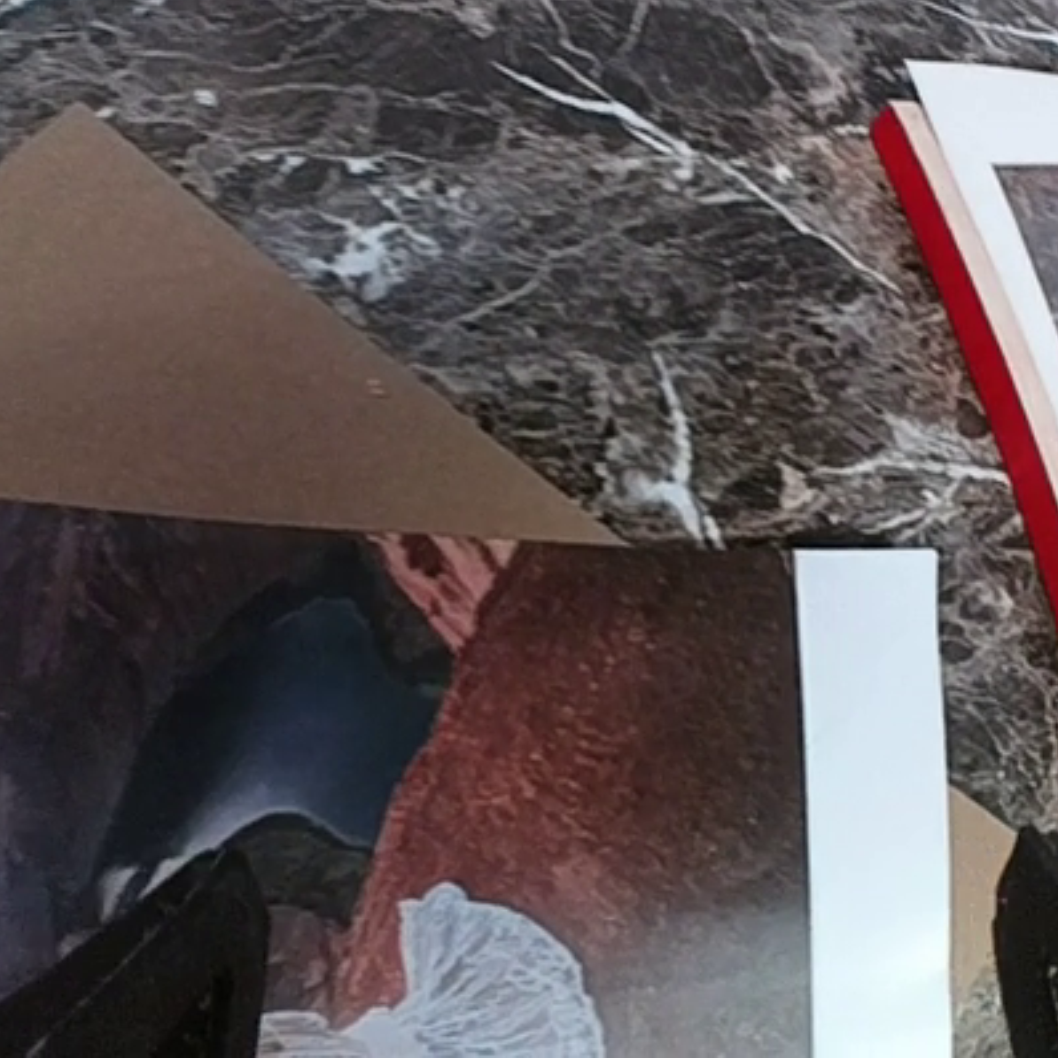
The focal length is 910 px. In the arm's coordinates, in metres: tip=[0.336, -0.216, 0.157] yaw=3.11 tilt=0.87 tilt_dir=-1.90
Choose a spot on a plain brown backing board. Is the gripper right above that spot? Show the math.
Plain brown backing board: pixel (83, 341)
Going straight down, the gripper lands at: (452, 841)
Error right in the image ≈ -0.115 m
Error up in the image ≈ 0.126 m
Image right, in the arm's axes = (cos(yaw), sin(yaw)) = (cos(3.11), sin(3.11)) = (-1.000, 0.032)
Image up, in the arm's axes = (-sin(yaw), cos(yaw)) = (-0.032, -1.000)
Move = error right × image right + error up × image up = -0.115 × (-1.000, 0.032) + 0.126 × (-0.032, -1.000) = (0.111, -0.130) m
Target = tip + move = (0.336, -0.216) + (0.111, -0.130) = (0.447, -0.346) m
Distance to move = √(0.111² + (-0.130)²) = 0.171 m
Lined up (within 0.02 m)? 0.171 ≥ 0.02, so no
